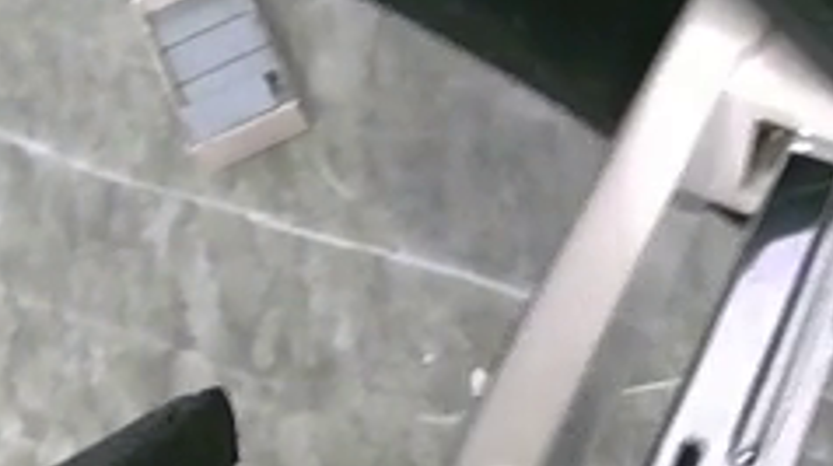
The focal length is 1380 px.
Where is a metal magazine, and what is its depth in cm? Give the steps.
Location: (740, 380)
Edge pixels: (707, 324), (829, 366)
Size in pixels = √((829 - 707)² + (366 - 324)²) = 129 px
Real size ≈ 1.4 cm
Depth = focal length × real size / size in pixels = 1380 × 1.4 / 129 = 15.0 cm
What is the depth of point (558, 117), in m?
0.37
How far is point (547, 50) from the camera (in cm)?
17.3
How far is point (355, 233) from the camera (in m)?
0.36
